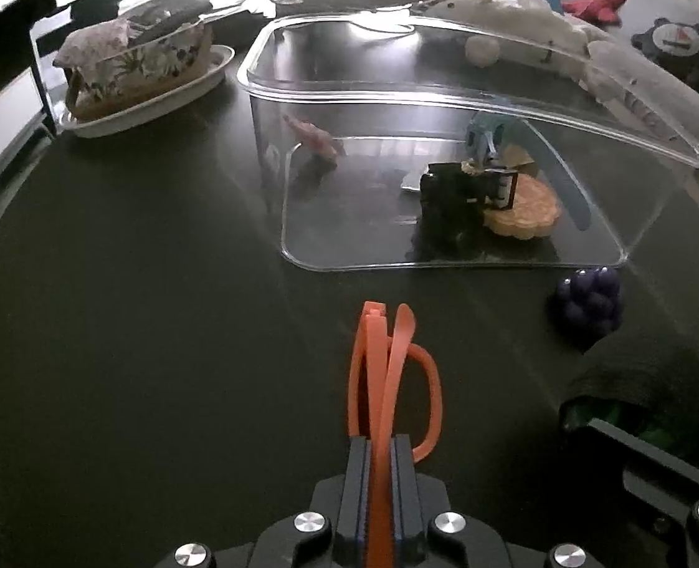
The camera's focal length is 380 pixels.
How far is the spot at pixel (315, 194) to the spot at pixel (402, 533)?
a. 124 mm
b. 180 mm
a. 124 mm
Could you estimate how far the spot at pixel (395, 498) is from the camera?
a. 80 mm
b. 27 mm
c. 139 mm
d. 46 mm
a. 80 mm
How far away does the spot at pixel (464, 162) sit from the point where this was shot?
a. 141 mm
b. 234 mm
a. 141 mm
Would you say the spot at pixel (315, 194) lies more than 300 mm from where the camera is?
a. Yes
b. No
b. No
Give me the depth of the spot at pixel (99, 557).
a. 25 mm
b. 50 mm
c. 100 mm
d. 13 mm
c. 100 mm
Work out how far the spot at pixel (276, 68) is from the camera's viewpoint.
a. 196 mm
b. 45 mm
c. 21 mm
d. 94 mm
a. 196 mm
For this image, determine the depth of the spot at pixel (402, 533).
a. 23 mm
b. 39 mm
c. 68 mm
c. 68 mm
